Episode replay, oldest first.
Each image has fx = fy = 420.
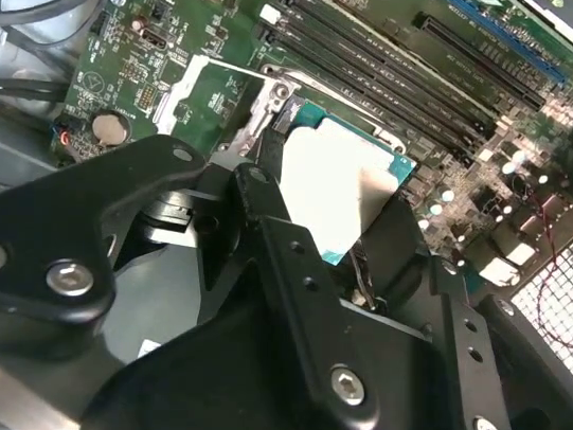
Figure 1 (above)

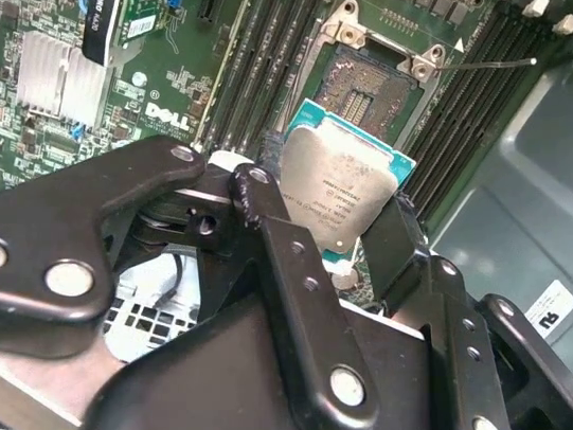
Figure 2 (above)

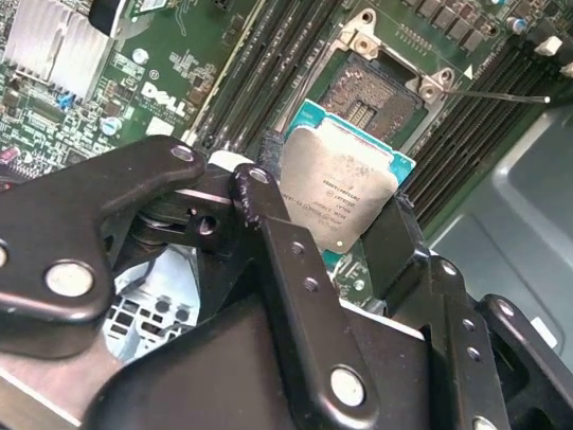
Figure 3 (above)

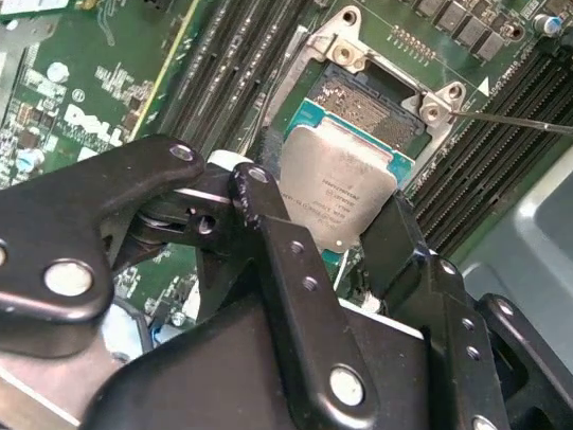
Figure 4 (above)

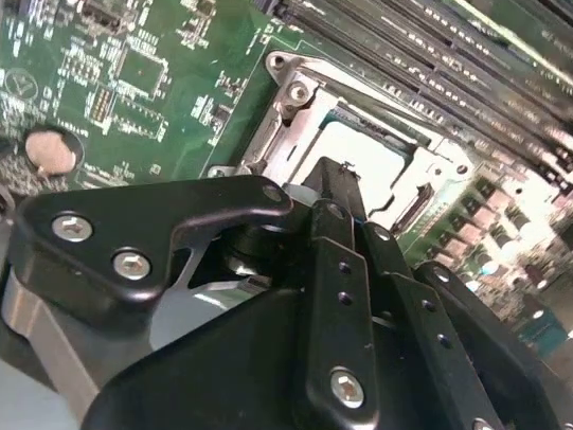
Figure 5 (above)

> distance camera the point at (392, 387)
The depth is 0.076 m.
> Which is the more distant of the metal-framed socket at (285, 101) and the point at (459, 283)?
The more distant is the metal-framed socket at (285, 101).
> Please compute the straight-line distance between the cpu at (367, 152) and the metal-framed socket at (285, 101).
Somewhere around 0.041 m.
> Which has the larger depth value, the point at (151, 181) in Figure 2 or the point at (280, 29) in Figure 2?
The point at (280, 29) in Figure 2 sits farther back.
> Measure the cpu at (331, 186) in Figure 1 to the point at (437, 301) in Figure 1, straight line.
Straight line: 0.057 m.
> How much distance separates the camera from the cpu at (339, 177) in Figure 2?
The camera is 0.142 m from the cpu at (339, 177) in Figure 2.
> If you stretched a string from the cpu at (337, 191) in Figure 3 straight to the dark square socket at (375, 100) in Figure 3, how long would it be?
They're about 0.116 m apart.
